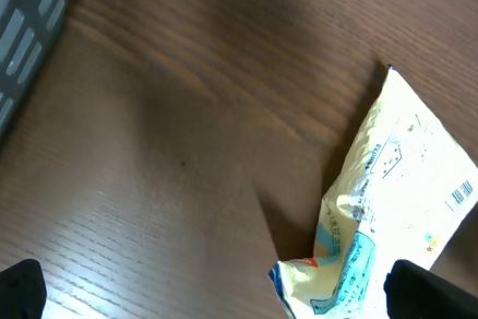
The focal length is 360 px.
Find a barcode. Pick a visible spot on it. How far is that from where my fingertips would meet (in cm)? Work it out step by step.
Where the fingertips would meet: pixel (208, 281), depth ≈ 9.5 cm
Barcode: pixel (461, 193), depth ≈ 26.5 cm
Ahead = object depth - fingertip depth = 26.5 - 9.5 = 17.0 cm
Right of the fingertips ≈ 18.9 cm
Down from the fingertips ≈ -0.5 cm
Total distance = √(ahead² + right² + down²) = √(17.0² + 18.9² + (-0.5)²) = 25.4 cm
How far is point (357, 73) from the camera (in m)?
0.297
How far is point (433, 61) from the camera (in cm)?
31.1
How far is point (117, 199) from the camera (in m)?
0.256
